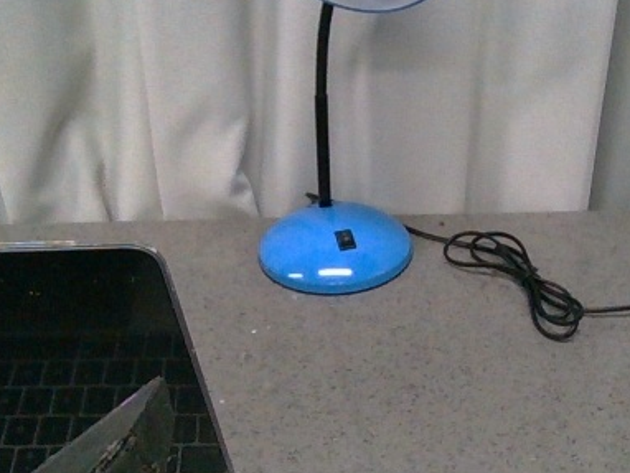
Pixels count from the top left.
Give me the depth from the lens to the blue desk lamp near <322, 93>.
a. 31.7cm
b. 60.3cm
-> b.
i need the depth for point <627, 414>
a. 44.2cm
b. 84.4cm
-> a.
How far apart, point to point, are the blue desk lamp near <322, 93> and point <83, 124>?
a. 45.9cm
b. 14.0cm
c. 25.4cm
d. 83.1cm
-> c.
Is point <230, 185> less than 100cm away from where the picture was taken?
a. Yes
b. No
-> a.
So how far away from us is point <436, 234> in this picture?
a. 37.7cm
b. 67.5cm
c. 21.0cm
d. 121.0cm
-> b.
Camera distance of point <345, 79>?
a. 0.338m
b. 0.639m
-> b.
